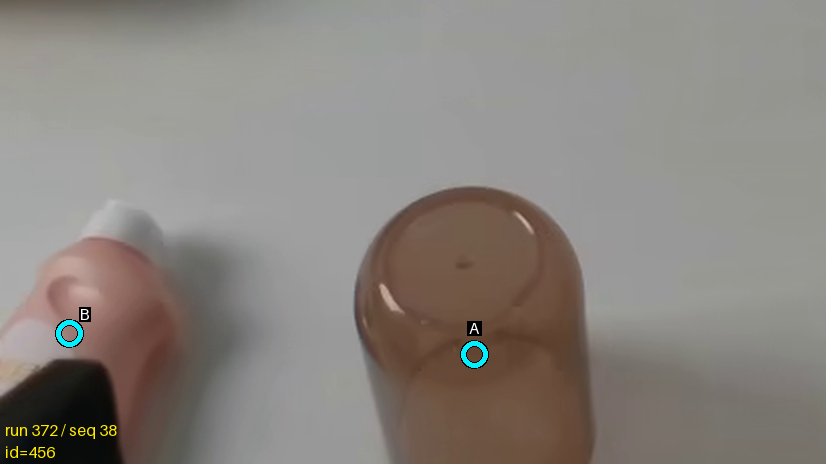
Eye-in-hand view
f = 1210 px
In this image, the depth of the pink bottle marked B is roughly 38 cm.
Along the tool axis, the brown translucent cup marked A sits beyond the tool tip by 16 cm.
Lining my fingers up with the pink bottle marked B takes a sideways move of 15 cm left.
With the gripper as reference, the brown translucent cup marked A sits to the left.
